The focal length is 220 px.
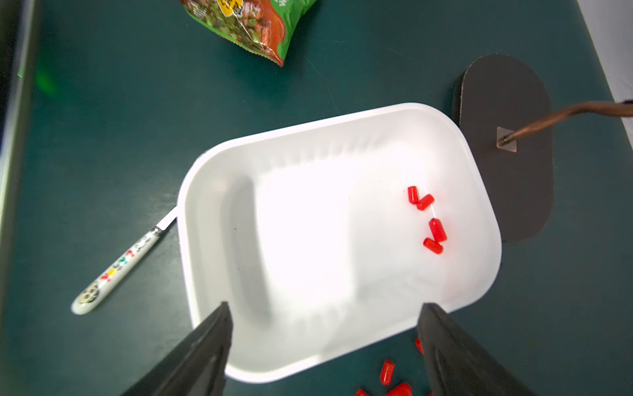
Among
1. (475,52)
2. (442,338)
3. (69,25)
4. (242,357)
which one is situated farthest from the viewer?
(475,52)

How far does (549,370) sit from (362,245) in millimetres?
236

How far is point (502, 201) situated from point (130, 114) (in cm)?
42.6

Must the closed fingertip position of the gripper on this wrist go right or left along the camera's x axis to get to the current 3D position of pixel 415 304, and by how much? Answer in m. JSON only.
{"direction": "right", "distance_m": 0.090}

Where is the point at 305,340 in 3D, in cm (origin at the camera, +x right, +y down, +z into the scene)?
(-1.4, 12.0, 19.5)

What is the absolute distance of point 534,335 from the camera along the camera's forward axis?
24.5 cm

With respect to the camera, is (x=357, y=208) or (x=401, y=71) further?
(x=401, y=71)

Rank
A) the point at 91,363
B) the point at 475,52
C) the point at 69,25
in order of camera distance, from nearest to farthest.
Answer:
the point at 91,363
the point at 69,25
the point at 475,52

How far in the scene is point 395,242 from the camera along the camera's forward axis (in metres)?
0.25

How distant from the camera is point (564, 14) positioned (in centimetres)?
35.9

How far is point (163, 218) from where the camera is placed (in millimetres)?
224

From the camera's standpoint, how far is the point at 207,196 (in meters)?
0.19

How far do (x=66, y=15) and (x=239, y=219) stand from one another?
0.30 meters

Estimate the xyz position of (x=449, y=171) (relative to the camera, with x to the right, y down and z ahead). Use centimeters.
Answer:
(13.7, -2.3, 23.6)

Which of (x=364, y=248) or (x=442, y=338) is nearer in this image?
(x=442, y=338)

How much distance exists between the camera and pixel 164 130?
9.56 inches

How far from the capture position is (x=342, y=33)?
29.8cm

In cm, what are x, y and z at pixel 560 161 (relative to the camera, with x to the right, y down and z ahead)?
(32.1, -4.0, 29.6)

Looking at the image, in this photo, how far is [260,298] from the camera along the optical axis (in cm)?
21.2

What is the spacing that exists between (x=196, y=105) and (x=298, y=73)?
4.97 inches

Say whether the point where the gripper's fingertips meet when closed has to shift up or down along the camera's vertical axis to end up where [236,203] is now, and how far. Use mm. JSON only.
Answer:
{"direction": "up", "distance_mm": 42}

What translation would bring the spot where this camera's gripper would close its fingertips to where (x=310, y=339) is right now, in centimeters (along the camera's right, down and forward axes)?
(-0.9, 6.9, 10.1)

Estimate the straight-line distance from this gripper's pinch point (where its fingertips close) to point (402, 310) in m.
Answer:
0.14

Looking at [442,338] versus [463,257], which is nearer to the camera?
[442,338]

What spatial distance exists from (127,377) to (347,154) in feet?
0.93

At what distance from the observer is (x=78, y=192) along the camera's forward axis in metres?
0.22

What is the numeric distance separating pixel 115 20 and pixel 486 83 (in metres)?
0.46
